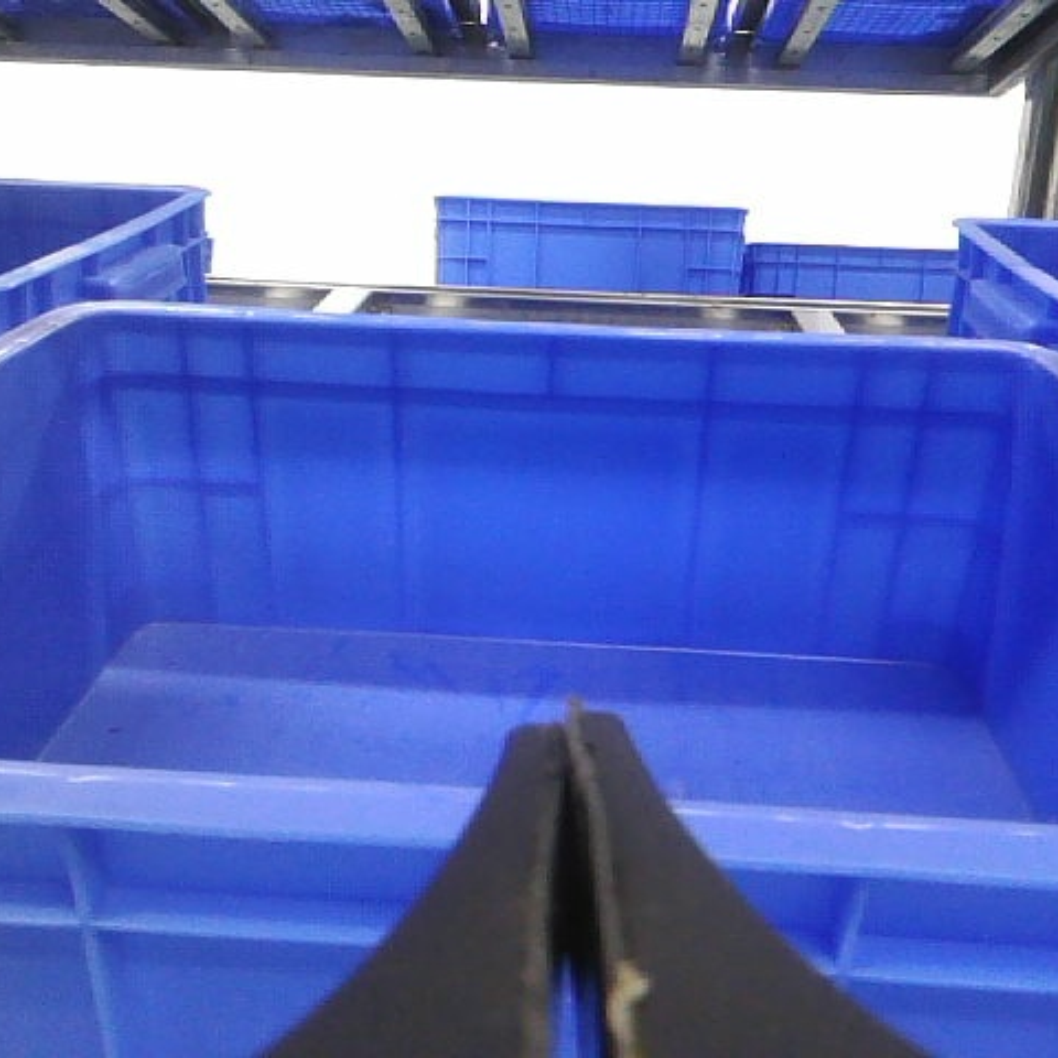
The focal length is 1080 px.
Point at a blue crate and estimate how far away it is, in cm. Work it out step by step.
Position in the image: (492, 241)
Opposite edges: (438, 240), (742, 252)
Span in the image = √((742 − 438)² + (252 − 240)²) = 304 px
Actual span ≈ 42.1 cm
Depth = focal length × actual span / span in the image = 1080 × 42.1 / 304 = 149.6 cm
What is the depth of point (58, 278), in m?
0.565
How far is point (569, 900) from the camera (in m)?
0.095
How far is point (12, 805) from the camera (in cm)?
18.7
